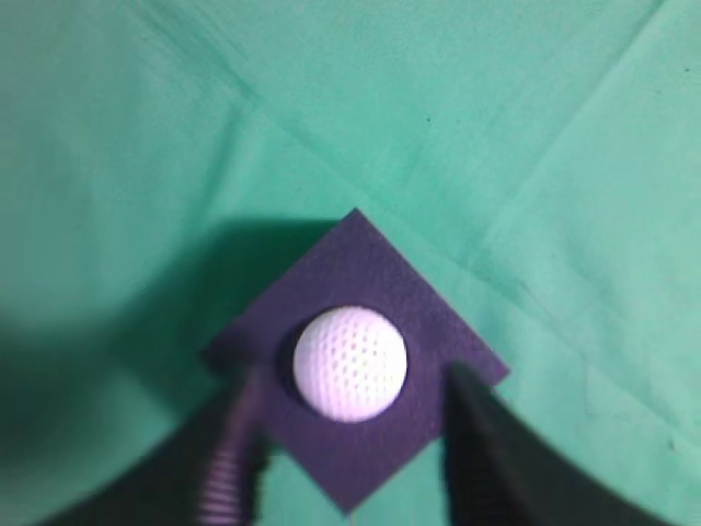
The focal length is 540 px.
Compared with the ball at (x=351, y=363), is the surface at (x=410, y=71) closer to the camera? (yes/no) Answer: No
